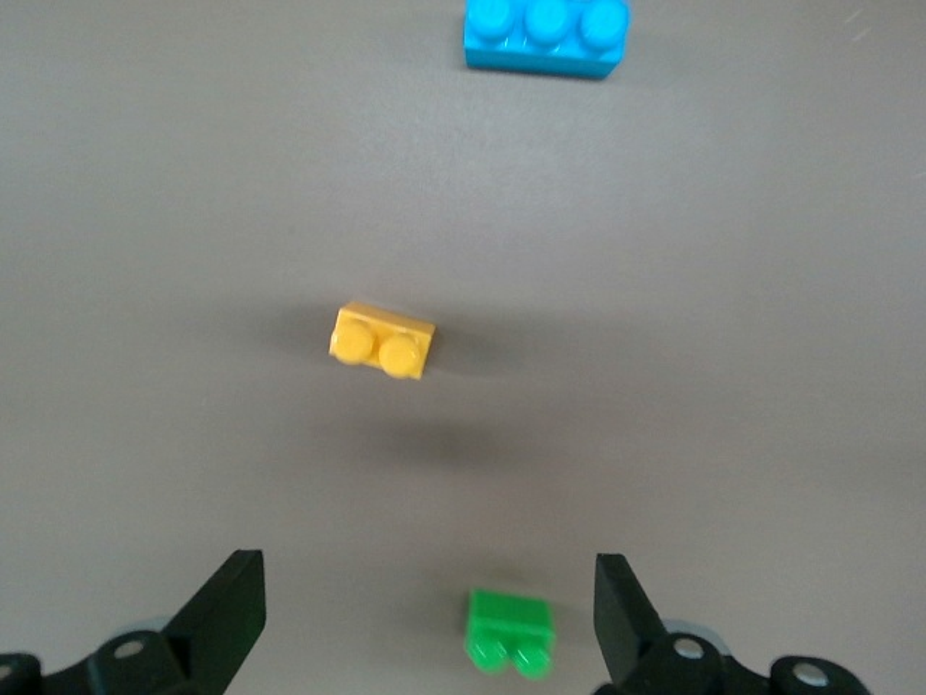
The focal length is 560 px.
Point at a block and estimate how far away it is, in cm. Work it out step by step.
Position in the image: (554, 36)
Opposite edges: (463, 39), (624, 39)
Span in pixels = 624 - 463 = 161 px
Actual span: about 9.3 cm
Depth = focal length * actual span / span in pixels = 560 * 9.3 / 161 = 32.3 cm
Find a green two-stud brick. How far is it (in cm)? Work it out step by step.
Position in the image: (510, 629)
Opposite edges: (467, 628), (554, 640)
Span in pixels = sqrt((554 - 467)^2 + (640 - 628)^2) = 88 px
Actual span: about 6.6 cm
Depth = focal length * actual span / span in pixels = 560 * 6.6 / 88 = 42.0 cm
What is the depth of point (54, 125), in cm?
37.0
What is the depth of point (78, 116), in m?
0.369
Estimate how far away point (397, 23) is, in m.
0.356
